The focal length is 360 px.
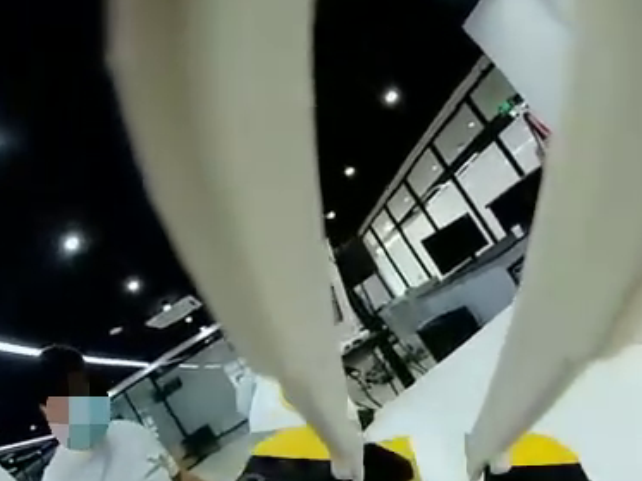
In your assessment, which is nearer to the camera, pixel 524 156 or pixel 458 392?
pixel 458 392

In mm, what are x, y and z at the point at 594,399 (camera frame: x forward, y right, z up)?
(223, 226, -137)

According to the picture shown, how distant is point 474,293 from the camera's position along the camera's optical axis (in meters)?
2.388

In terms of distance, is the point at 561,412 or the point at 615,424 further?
the point at 561,412

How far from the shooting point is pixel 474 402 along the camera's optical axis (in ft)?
1.312

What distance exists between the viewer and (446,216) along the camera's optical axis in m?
4.529

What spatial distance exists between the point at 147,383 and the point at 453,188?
5.064m

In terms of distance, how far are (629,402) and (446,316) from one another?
8.151 feet

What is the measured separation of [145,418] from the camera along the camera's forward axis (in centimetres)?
440.0

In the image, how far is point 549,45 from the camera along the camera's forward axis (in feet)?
6.479

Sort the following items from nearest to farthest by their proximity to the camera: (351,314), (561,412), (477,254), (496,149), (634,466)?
(634,466), (561,412), (351,314), (477,254), (496,149)

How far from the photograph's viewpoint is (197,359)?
5.011m

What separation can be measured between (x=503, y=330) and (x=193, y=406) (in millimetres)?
5134

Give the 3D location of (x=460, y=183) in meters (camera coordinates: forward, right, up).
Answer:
(4.209, 1.693, 0.721)

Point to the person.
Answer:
[116,478]

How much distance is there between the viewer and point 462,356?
63.5 cm

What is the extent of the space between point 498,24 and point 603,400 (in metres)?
3.006

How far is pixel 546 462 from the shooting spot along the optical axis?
6.7 centimetres
